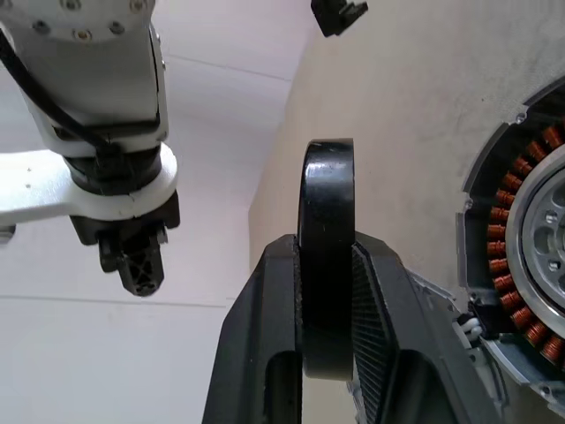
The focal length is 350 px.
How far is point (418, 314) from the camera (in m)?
0.064
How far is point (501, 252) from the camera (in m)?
0.145
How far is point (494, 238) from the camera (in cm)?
14.9
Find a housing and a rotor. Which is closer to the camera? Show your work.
Housing: at (522, 266), depth ≈ 13.2 cm
Rotor: at (326, 266), depth ≈ 8.6 cm
Compare the depths: 8.6 < 13.2
Answer: rotor
